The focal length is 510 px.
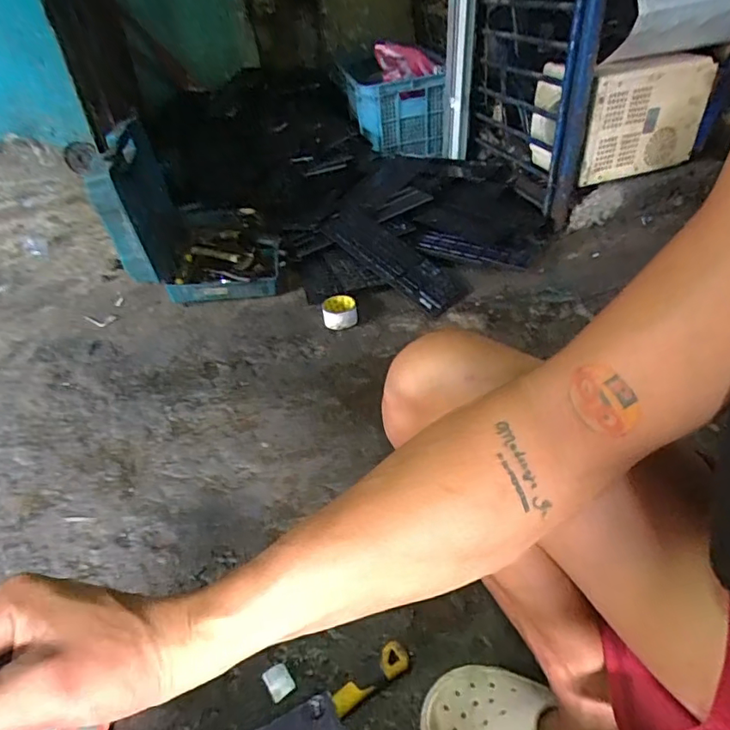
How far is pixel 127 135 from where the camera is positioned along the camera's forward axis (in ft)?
4.411

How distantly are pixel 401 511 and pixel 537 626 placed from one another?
26.9 cm

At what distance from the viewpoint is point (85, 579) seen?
794mm

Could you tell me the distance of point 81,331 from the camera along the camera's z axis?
129.2 centimetres

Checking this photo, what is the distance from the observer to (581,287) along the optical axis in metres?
1.310

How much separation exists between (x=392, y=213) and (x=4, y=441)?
111.2 centimetres

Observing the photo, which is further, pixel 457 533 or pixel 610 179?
pixel 610 179

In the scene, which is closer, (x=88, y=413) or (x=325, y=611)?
(x=325, y=611)

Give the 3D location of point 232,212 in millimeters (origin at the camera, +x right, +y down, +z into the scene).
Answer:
(-405, -466, 1571)

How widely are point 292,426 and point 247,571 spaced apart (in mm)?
734

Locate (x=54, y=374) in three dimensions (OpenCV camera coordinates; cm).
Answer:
(-72.0, 2.1, 119.4)

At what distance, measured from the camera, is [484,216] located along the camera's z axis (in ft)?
4.927

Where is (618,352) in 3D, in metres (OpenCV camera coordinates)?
(0.128, -0.006, 0.260)

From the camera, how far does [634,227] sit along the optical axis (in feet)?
4.899

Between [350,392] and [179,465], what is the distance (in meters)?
0.359

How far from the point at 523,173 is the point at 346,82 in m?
0.721

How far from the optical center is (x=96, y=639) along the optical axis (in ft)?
0.751

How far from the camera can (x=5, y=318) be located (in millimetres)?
1394

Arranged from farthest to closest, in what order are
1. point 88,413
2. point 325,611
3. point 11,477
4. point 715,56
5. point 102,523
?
1. point 715,56
2. point 88,413
3. point 11,477
4. point 102,523
5. point 325,611

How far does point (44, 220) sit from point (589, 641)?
205.2 centimetres

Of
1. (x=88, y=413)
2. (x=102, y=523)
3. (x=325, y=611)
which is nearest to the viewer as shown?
(x=325, y=611)

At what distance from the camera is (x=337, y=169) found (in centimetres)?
174.0

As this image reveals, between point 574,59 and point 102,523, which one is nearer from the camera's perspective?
point 102,523
